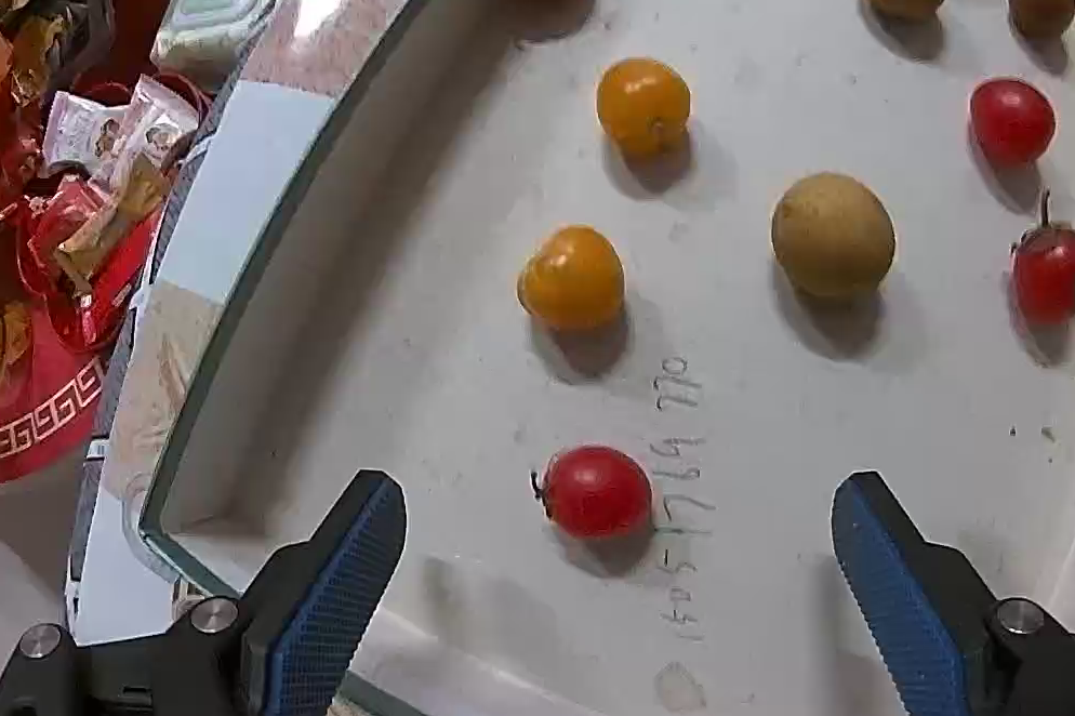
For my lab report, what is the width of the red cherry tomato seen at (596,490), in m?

0.022 m

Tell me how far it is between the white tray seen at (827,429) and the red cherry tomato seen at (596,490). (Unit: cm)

5.5 cm

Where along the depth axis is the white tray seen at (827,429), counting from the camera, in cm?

14.3 cm

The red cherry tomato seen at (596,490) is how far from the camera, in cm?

12.5 cm

